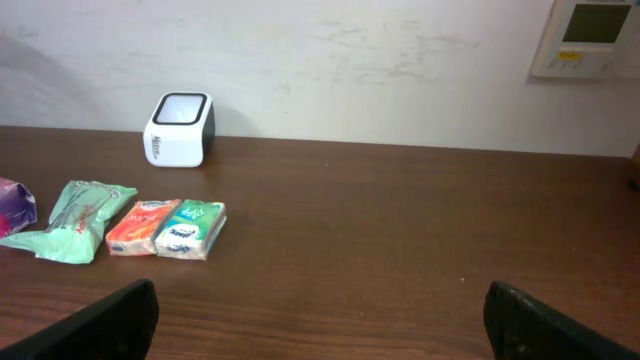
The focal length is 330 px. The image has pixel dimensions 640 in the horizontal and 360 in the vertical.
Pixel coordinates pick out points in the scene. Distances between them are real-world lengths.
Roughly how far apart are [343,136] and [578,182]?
397 millimetres

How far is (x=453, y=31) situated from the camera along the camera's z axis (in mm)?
526

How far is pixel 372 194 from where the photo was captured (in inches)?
18.44

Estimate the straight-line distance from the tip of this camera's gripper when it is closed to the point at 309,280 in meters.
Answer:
0.238

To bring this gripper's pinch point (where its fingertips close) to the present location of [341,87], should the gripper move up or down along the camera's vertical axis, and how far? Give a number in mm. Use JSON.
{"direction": "up", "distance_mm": 198}

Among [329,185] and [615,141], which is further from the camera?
[615,141]

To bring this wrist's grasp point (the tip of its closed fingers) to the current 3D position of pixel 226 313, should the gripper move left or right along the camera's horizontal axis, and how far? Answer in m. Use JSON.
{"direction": "left", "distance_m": 0.080}

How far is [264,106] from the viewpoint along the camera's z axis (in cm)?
60.6

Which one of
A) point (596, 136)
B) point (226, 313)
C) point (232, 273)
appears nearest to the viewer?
point (226, 313)

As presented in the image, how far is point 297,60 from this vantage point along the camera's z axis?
0.563m

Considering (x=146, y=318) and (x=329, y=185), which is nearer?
(x=146, y=318)

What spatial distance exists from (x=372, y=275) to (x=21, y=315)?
1.039 feet

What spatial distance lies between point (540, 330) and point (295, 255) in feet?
0.971

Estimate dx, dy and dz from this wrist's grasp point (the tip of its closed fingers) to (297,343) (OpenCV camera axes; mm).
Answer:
(-16, 100, 169)

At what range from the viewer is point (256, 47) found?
55.7cm

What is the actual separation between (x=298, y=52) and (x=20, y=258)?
0.465m

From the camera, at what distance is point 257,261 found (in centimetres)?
34.3

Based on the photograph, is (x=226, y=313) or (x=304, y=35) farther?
(x=304, y=35)

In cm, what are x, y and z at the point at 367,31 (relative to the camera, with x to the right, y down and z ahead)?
(8.3, -24.3, 53.4)

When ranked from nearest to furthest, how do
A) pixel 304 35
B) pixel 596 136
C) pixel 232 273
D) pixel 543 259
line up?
pixel 232 273
pixel 543 259
pixel 304 35
pixel 596 136

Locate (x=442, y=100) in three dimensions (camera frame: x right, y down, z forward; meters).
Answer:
(0.226, -0.141, 0.582)

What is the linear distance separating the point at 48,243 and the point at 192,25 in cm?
40.0

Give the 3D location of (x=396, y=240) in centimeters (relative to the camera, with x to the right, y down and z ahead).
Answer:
(9.3, 7.2, 38.1)

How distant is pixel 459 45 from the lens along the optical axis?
0.535 meters

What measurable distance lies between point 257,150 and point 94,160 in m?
0.266

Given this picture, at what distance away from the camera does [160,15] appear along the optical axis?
1.773 feet

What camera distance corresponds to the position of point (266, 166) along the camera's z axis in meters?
0.532
